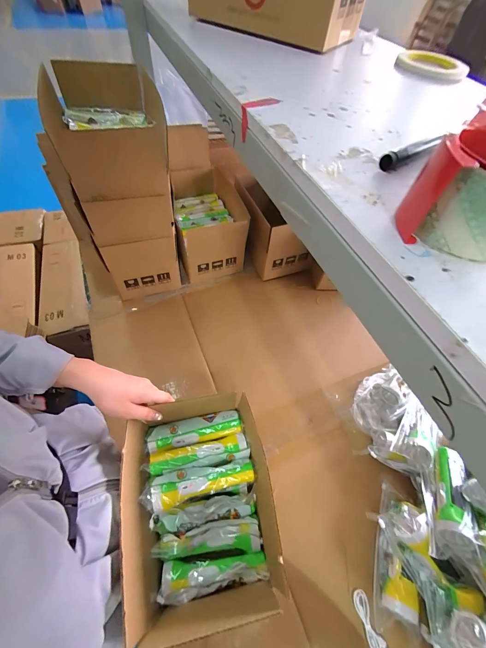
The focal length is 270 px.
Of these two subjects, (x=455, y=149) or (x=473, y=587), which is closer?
(x=455, y=149)

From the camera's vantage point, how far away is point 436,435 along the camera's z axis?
597 mm

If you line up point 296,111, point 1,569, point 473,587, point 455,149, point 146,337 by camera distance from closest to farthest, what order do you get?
point 455,149 < point 1,569 < point 296,111 < point 473,587 < point 146,337

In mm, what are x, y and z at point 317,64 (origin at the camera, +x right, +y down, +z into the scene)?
(123, -432, 456)

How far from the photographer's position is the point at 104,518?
350 mm

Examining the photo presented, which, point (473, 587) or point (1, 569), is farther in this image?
point (473, 587)

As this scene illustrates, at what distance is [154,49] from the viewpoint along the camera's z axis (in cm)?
64.1

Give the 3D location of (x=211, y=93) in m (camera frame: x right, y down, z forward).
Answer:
(-0.044, -0.322, 0.383)

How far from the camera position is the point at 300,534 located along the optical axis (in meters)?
0.52

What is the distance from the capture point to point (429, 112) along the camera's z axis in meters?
0.47

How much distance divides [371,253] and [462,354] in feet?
0.29

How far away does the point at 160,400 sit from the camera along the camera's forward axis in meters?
0.44

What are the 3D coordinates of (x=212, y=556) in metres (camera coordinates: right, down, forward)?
(-0.050, 0.388, 0.458)

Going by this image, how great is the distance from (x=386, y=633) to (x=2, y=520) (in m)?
0.60

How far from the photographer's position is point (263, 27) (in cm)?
45.2

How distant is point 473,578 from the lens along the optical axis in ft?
1.47

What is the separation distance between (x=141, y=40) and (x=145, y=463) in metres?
0.88

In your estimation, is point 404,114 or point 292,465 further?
point 292,465

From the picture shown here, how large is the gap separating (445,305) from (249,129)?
283mm

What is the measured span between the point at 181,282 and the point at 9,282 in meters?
1.07

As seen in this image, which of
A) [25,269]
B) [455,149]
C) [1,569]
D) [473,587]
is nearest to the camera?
[455,149]

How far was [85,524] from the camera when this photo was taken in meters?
0.33

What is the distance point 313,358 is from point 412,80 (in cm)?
54.7
